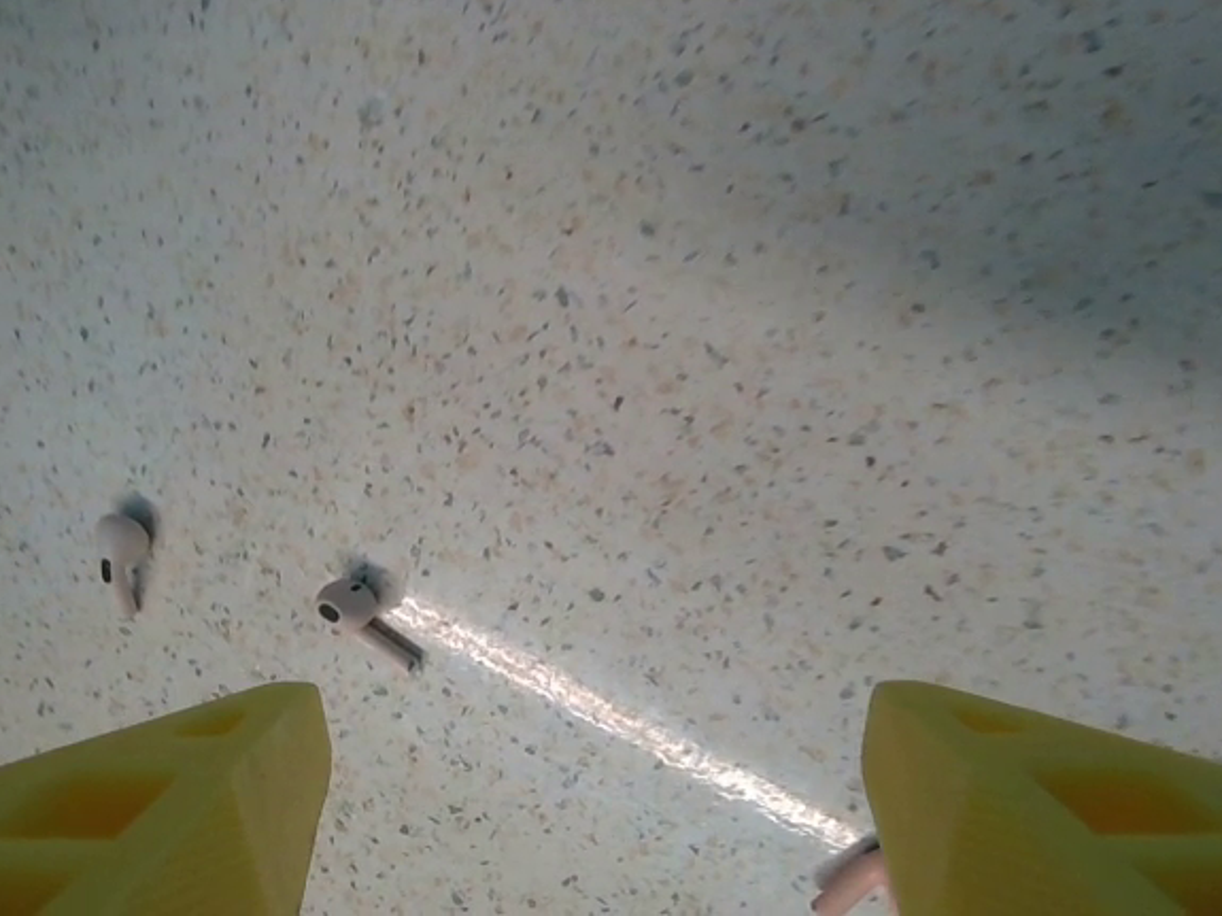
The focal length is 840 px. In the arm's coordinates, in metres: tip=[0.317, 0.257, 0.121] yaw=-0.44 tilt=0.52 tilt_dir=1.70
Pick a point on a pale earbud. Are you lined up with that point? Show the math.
Pale earbud: at (122, 538)
Where the gripper would land: (726, 546)
Gap right in the picture ≈ -0.175 m
Gap up in the picture ≈ -0.005 m
Picture right, in the arm's axes = (cos(yaw), sin(yaw)) = (cos(-0.44), sin(-0.44)) = (0.905, -0.426)
Picture up, in the arm's axes = (-sin(yaw), cos(yaw)) = (0.426, 0.905)
Move = gap right × picture right + gap up × picture up = -0.175 × (0.905, -0.426) + (-0.005) × (0.426, 0.905) = (-0.161, 0.070) m
Target = tip + move = (0.317, 0.257) + (-0.161, 0.070) = (0.156, 0.327) m
Distance to move = √((-0.161)² + 0.070²) = 0.176 m
Lined up (within 0.02 m)? 0.176 ≥ 0.02, so no
